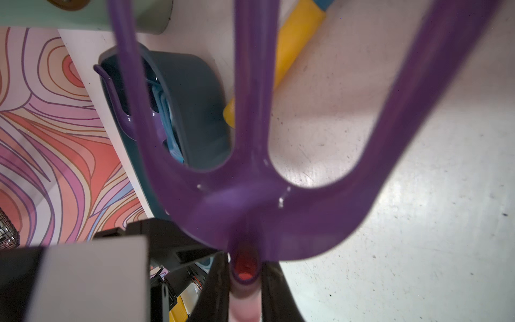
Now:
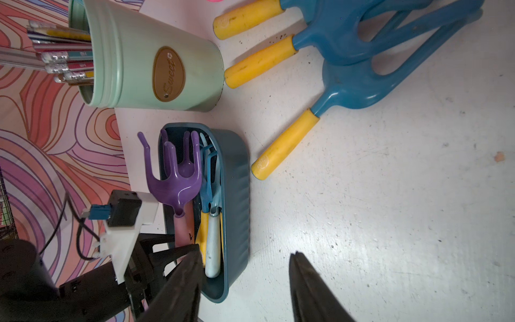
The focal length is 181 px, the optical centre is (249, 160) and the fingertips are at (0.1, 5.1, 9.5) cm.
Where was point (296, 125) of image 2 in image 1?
[285, 34]
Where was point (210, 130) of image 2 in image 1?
[151, 53]
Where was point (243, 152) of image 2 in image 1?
[214, 88]
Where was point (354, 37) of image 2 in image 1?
out of view
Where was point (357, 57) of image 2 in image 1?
out of view
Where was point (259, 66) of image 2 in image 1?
out of view
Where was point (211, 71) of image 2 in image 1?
out of view
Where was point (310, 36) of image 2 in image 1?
out of view
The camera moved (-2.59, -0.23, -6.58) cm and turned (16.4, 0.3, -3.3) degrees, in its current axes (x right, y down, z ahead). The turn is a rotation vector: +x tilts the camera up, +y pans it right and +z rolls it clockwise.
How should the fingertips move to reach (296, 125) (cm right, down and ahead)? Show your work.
Same point in image 1: (285, 34)
Lens distortion: small, but non-square pixels can throw off triangulation
Depth ≈ 19.6 cm
Right of the camera ≈ 5.1 cm
Down from the camera ≈ -3.5 cm
From the fingertips = (right, down, depth) − fingertips = (5.1, -3.5, 19.6) − (0.1, 5.1, 9.5) = (5.0, -8.6, 10.1) cm
Between the fingers? no
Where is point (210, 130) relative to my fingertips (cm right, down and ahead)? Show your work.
Same point in image 1: (151, 53)
Lens distortion: small
Corrected for the turn = (151, 53) rotated by (-16.4, -0.3, 3.3) degrees = (165, 109)
Parallax in x = 165 − 210 = -45 px
Pixels from centre = 165 − 249 = -84 px
Depth = (focal length × move right − pixels from centre × move ahead) / parallax = (181 × (-2.59) − (-84) × (-6.58)) / (-45) = (-468.79 − 552.72) / (-45) = -1021.51 / (-45) = 22.7 cm
Right of the camera ≈ -4.9 cm
Down from the camera ≈ -3.6 cm
From the fingertips = (right, down, depth) − fingertips = (-4.9, -3.6, 22.7) − (0.1, 5.1, 9.5) = (-5.0, -8.7, 13.2) cm
Between the fingers? no
